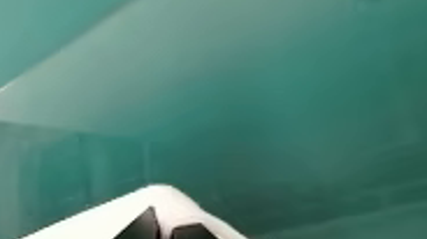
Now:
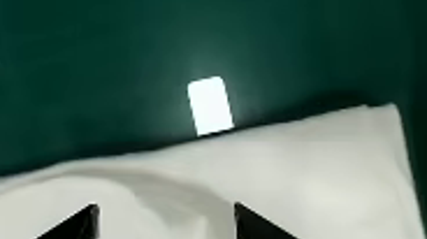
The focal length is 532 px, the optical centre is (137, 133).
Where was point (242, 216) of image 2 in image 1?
on the gripper
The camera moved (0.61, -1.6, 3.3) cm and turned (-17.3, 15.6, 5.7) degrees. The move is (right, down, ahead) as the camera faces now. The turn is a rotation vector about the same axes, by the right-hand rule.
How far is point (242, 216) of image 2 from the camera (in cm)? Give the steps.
In image 1: it moves with the camera, so can't triangulate
Depth ≈ 18.0 cm
